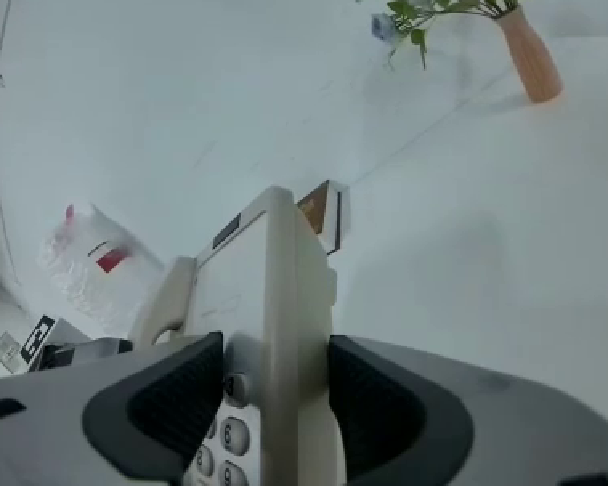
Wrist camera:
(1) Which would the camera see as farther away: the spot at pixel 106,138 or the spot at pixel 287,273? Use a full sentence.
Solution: Of the spot at pixel 106,138 and the spot at pixel 287,273, the camera is farther from the spot at pixel 106,138.
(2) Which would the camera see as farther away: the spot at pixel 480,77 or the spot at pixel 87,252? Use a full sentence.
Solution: Of the spot at pixel 480,77 and the spot at pixel 87,252, the camera is farther from the spot at pixel 87,252.
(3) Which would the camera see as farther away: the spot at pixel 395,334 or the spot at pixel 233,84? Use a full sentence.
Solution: Of the spot at pixel 395,334 and the spot at pixel 233,84, the camera is farther from the spot at pixel 233,84.
